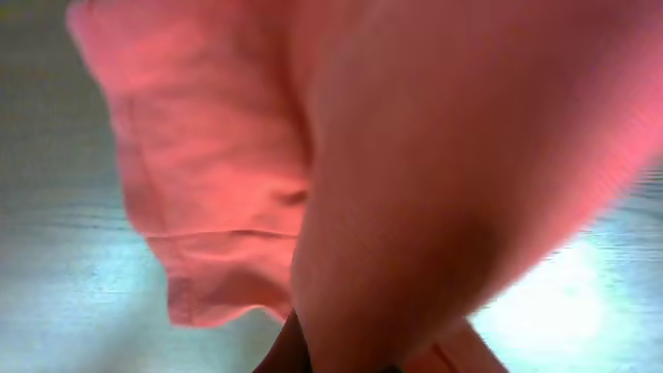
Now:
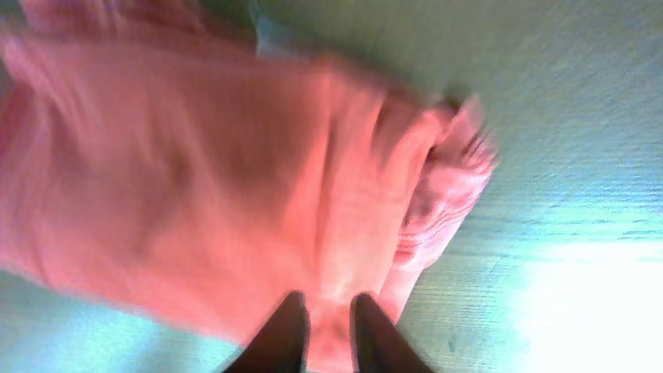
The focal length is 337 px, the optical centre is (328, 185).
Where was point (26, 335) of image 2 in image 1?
out of view
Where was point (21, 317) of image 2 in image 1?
out of view
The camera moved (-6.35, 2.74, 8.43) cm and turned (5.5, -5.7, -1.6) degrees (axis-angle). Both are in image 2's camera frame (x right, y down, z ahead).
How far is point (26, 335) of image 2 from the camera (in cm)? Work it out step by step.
Same point in image 1: out of view, so can't triangulate
Depth: about 29.6 cm
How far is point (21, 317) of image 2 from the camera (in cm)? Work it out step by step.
Same point in image 1: out of view, so can't triangulate
Depth: about 29.0 cm
